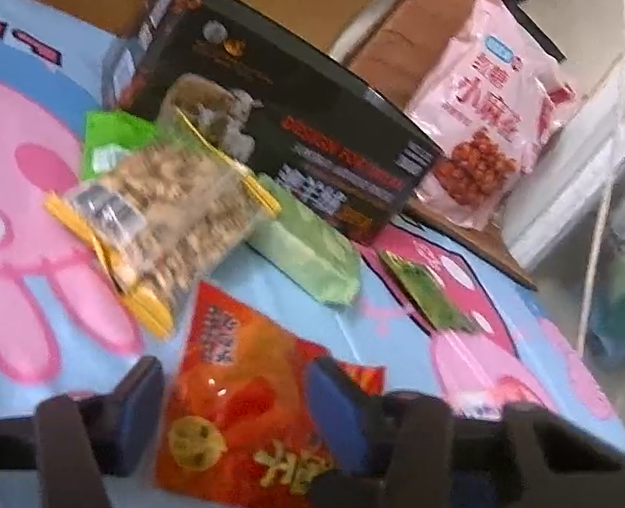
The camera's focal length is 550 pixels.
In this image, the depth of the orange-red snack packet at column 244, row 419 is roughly 143 millimetres.
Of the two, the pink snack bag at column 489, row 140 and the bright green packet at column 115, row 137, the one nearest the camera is the bright green packet.
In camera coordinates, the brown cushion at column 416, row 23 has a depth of 512 millimetres.
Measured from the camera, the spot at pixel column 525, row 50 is 493 millimetres away.
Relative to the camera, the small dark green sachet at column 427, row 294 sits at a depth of 365 millimetres.
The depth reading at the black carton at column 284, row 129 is 284 millimetres.
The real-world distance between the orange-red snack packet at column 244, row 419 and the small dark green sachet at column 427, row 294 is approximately 243 millimetres.
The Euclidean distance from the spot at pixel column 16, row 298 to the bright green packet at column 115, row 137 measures 102 millimetres.
